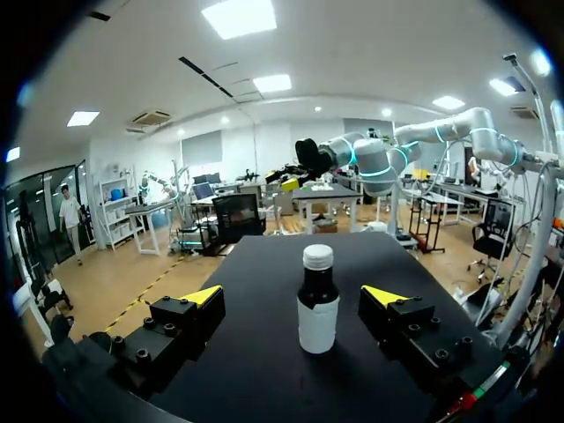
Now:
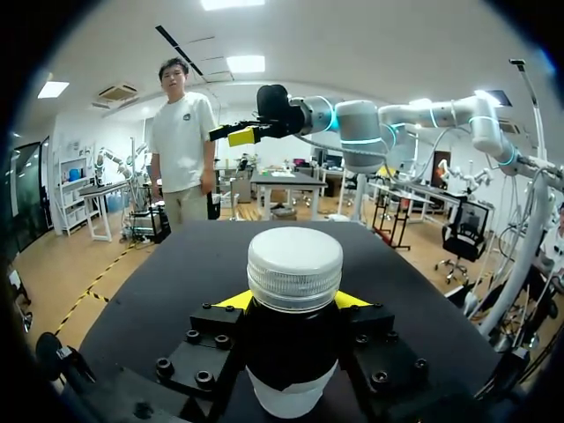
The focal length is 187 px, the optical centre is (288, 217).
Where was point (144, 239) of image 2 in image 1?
[193, 252]
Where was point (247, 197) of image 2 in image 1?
[289, 210]
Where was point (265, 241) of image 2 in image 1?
[310, 253]
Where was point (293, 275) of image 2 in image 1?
[318, 262]
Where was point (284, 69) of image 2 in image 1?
[309, 84]
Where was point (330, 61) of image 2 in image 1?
[351, 72]
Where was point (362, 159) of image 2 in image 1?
[377, 186]
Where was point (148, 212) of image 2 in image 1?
[196, 228]
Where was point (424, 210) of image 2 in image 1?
[459, 210]
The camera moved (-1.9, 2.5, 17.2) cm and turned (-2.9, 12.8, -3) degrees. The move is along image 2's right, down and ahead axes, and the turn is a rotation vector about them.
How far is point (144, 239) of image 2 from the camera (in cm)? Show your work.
In image 1: (193, 252)
Lens distortion: too large to triangulate
Depth ≈ 203.5 cm
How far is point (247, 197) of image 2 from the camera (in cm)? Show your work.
In image 1: (289, 210)
Lens distortion: small
With the camera's turn undone = (289, 210) rotated by (2.9, -12.8, 3) degrees = (247, 199)
Shift in y = 199 − 197 = 2 px, too small to triangulate
Depth ≈ 357.3 cm
